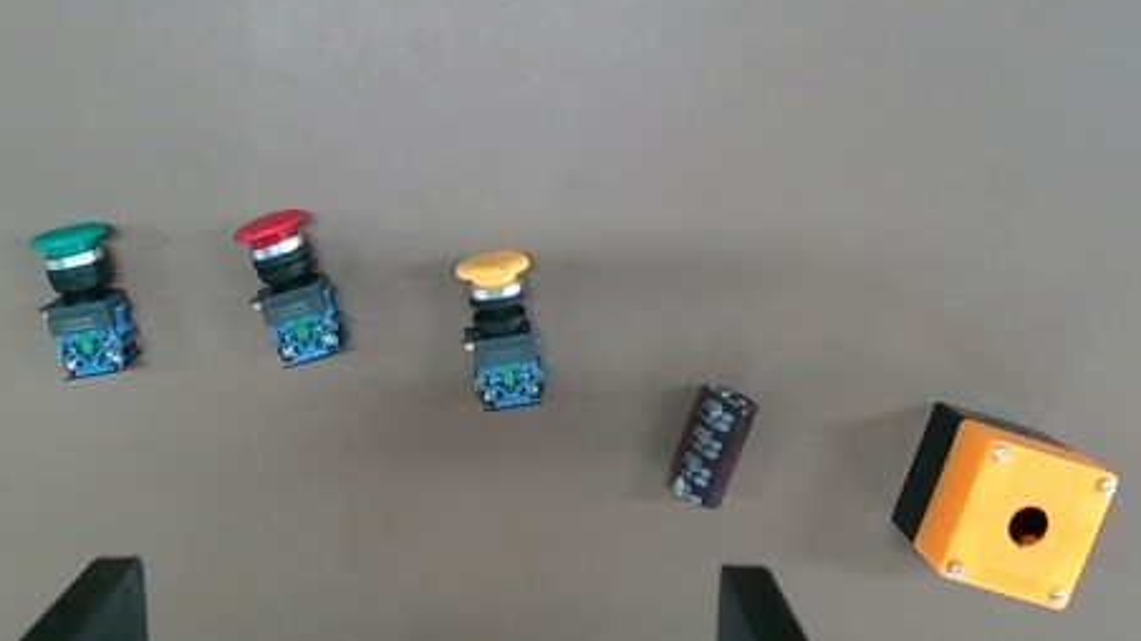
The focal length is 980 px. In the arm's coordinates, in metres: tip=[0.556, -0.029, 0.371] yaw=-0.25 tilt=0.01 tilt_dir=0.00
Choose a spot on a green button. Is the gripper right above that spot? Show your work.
Green button: pixel (71, 241)
Going straight down, the gripper lands at: (472, 273)
Offset right in the picture: about -0.205 m
Offset up in the picture: about 0.020 m
Picture right, in the arm's axes = (cos(yaw), sin(yaw)) = (cos(-0.25), sin(-0.25)) = (0.969, -0.247)
Picture up, in the arm's axes = (-sin(yaw), cos(yaw)) = (0.247, 0.969)
Move = offset right * picture right + offset up * picture up = -0.205 * (0.969, -0.247) + 0.020 * (0.247, 0.969) = (-0.194, 0.070) m
New position = tip + move = (0.556, -0.029) + (-0.194, 0.070) = (0.362, 0.041) m
Length of the move = sqrt((-0.194)^2 + 0.070^2) = 0.206 m
Lined up (within 0.02 m)? 0.206 >= 0.02, so no
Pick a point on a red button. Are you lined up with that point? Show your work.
Red button: pixel (273, 228)
Going straight down, the gripper lands at: (472, 273)
Offset right in the picture: about -0.101 m
Offset up in the picture: about 0.025 m
Picture right, in the arm's axes = (cos(yaw), sin(yaw)) = (cos(-0.25), sin(-0.25)) = (0.969, -0.247)
Picture up, in the arm's axes = (-sin(yaw), cos(yaw)) = (0.247, 0.969)
Move = offset right * picture right + offset up * picture up = -0.101 * (0.969, -0.247) + 0.025 * (0.247, 0.969) = (-0.092, 0.049) m
New position = tip + move = (0.556, -0.029) + (-0.092, 0.049) = (0.464, 0.020) m
Length of the move = sqrt((-0.092)^2 + 0.049^2) = 0.104 m
Lined up (within 0.02 m)? 0.104 >= 0.02, so no
